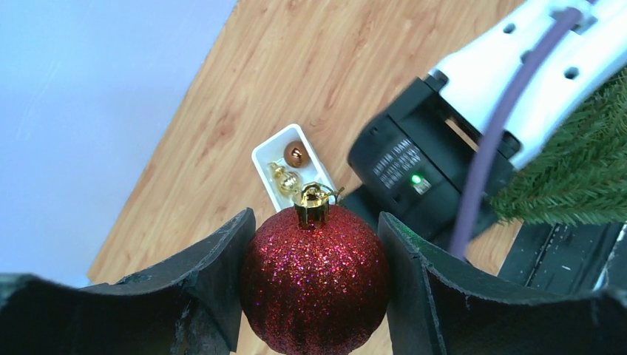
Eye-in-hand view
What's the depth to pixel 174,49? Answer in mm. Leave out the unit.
663

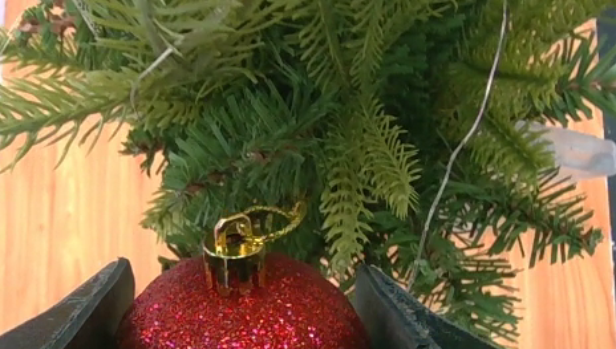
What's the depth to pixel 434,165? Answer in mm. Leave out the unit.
181

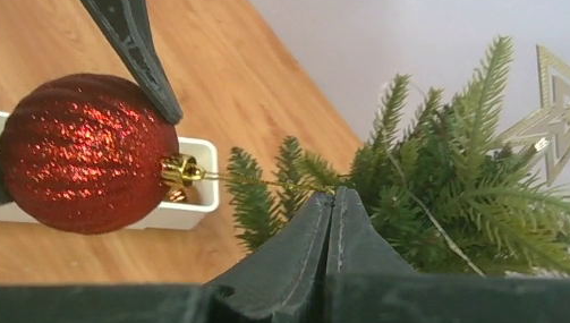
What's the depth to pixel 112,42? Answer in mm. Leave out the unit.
155

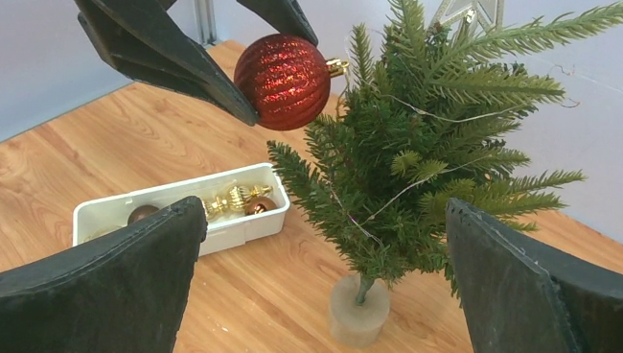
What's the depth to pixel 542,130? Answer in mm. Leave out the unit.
626

